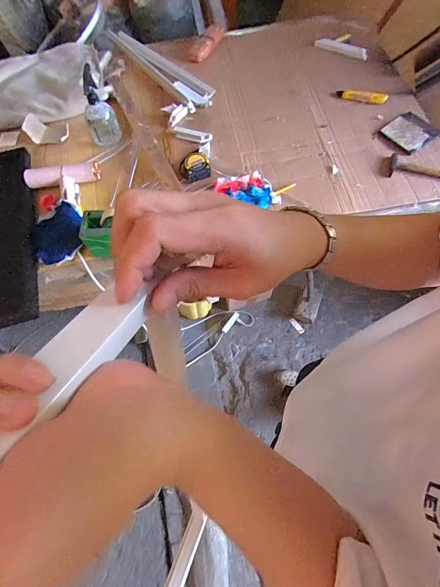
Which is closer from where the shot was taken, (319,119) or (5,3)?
(319,119)

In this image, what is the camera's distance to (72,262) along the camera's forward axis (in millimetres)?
763

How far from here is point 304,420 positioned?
466 mm

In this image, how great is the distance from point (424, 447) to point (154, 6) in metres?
1.949

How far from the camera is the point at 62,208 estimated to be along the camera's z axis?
2.580ft

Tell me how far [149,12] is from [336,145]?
1.266m

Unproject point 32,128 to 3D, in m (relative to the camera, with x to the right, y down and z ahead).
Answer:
(-0.554, -0.488, 0.920)

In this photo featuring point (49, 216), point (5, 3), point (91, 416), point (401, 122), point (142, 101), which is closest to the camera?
point (91, 416)

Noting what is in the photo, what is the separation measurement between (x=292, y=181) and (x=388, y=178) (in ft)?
0.821

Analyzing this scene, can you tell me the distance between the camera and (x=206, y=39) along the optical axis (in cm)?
108.7

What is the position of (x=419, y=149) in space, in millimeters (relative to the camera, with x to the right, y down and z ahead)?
(551, -398, 857)

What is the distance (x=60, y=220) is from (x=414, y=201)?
902 millimetres

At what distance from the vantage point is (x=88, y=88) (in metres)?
0.815

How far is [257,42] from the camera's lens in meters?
1.087

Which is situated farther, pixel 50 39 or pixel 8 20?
pixel 50 39

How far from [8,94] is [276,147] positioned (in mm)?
856

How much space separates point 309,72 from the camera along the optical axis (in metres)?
1.099

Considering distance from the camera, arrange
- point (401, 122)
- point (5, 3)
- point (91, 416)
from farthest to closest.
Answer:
point (5, 3)
point (401, 122)
point (91, 416)

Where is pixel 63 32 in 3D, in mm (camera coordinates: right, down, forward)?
(-758, -1261, 1505)

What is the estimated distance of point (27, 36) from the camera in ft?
4.485

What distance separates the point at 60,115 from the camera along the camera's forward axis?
3.199 ft

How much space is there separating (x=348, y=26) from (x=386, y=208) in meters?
1.025

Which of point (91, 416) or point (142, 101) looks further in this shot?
point (142, 101)
